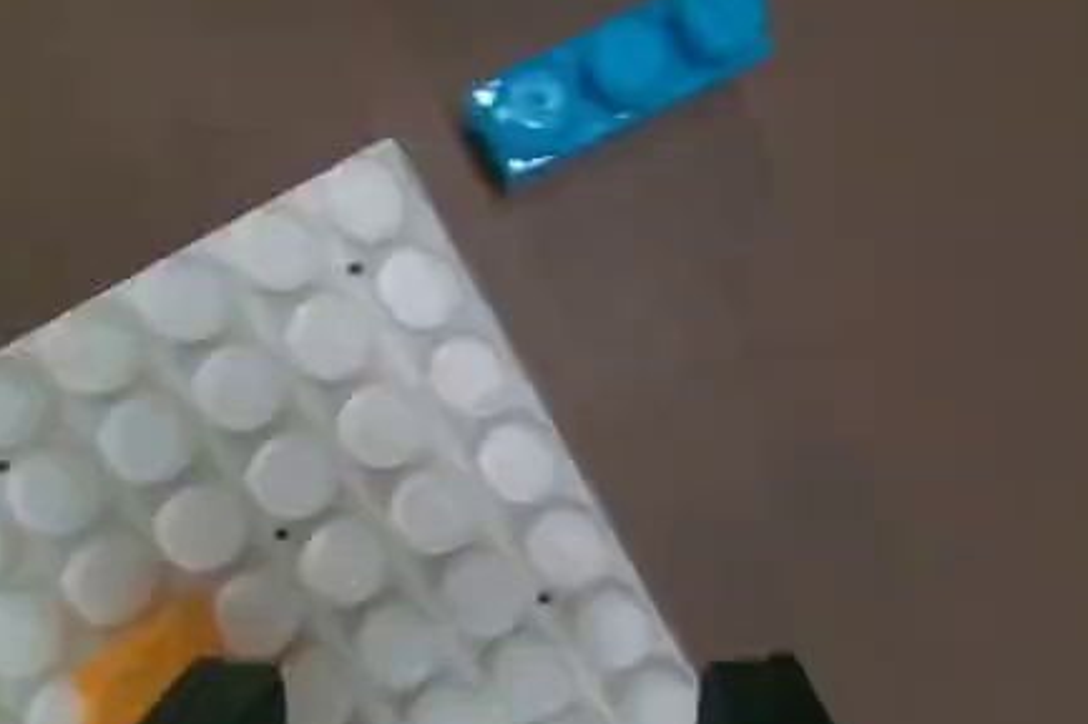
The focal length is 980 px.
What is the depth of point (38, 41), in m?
0.312
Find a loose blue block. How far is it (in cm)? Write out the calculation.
Location: (621, 69)
Edge pixels: (593, 27), (641, 124)
Apparent size = √((641 − 593)² + (124 − 27)²) = 108 px
Physical size ≈ 3.4 cm
Depth = focal length × physical size ÷ apparent size = 980 × 3.4 ÷ 108 = 30.9 cm
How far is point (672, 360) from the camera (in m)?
0.348
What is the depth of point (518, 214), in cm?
33.7
